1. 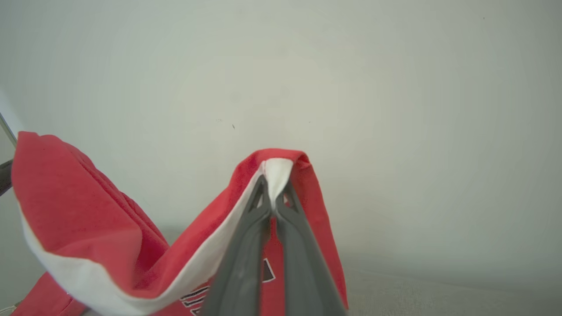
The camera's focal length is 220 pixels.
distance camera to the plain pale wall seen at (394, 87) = 311 mm.
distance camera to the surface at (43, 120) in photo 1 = 570 mm.
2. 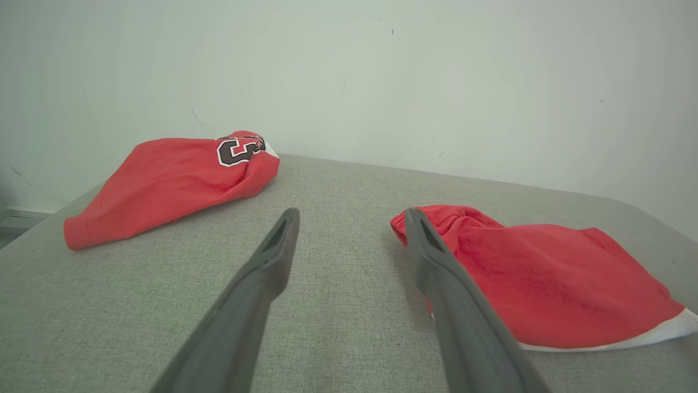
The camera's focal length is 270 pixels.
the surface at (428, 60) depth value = 549 mm.
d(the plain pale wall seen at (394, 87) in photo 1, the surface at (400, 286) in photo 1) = 317 mm.
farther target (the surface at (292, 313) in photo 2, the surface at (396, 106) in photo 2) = The surface at (396, 106) in photo 2.
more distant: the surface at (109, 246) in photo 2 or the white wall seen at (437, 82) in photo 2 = The white wall seen at (437, 82) in photo 2.
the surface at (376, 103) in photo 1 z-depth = 328 mm.
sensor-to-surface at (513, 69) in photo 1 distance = 253 mm.
